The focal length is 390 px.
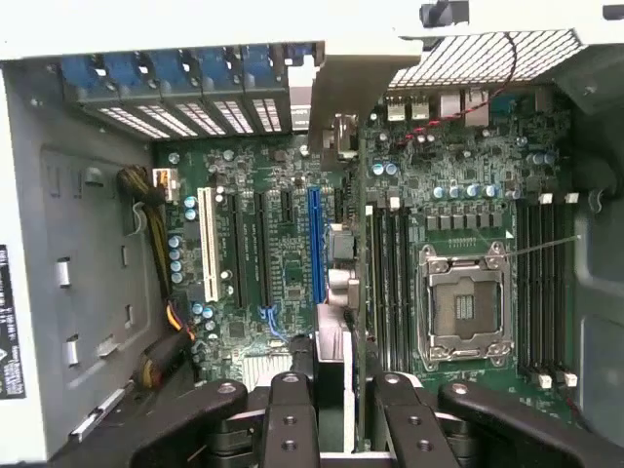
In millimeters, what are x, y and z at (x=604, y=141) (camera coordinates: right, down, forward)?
(208, -69, 268)

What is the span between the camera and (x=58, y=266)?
17.5cm

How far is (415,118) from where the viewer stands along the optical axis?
0.916 feet

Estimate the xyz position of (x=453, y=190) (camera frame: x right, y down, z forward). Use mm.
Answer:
(109, -37, 293)

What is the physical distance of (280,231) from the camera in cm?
29.9

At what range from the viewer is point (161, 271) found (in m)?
0.289

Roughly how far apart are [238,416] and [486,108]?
0.848 feet

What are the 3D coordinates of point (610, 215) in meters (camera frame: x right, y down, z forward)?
(0.215, -0.016, 0.272)

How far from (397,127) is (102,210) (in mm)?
210

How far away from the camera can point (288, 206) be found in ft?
0.958

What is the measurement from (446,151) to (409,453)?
0.860ft

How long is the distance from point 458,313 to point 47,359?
0.271 meters

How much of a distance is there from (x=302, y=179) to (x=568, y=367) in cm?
26.3

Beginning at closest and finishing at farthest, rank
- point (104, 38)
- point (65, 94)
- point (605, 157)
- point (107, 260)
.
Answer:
point (104, 38) < point (65, 94) < point (107, 260) < point (605, 157)

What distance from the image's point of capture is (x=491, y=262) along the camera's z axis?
0.986 ft

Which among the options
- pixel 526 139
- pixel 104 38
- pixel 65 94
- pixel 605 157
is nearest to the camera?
pixel 104 38

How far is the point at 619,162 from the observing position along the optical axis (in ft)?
0.851

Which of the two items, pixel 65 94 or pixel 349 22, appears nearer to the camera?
pixel 349 22

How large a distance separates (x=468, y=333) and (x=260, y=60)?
253 millimetres

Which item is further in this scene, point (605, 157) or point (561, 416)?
point (561, 416)

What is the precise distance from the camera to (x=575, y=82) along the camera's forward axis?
0.761ft

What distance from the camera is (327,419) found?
0.117m
